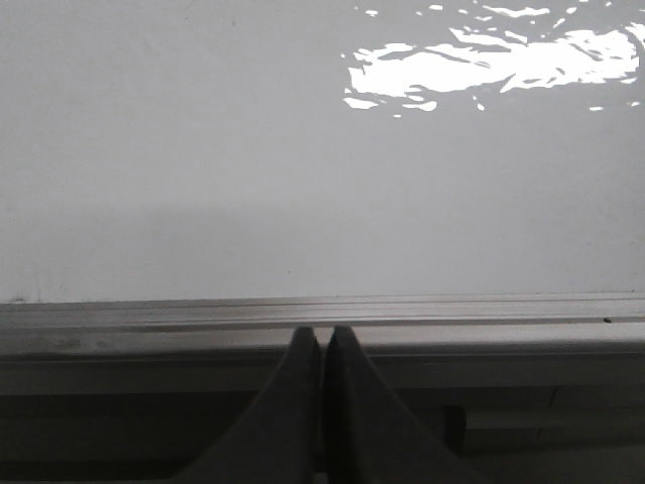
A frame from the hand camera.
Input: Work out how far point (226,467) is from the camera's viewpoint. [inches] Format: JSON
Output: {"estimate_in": 2.5}
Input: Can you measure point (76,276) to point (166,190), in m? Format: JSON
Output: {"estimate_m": 0.047}
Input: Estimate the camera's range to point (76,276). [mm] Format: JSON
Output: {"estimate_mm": 191}
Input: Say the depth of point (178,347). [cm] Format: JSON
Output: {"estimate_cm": 18.0}
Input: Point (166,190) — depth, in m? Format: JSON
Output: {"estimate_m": 0.196}
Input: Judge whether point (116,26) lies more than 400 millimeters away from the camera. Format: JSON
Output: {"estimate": false}
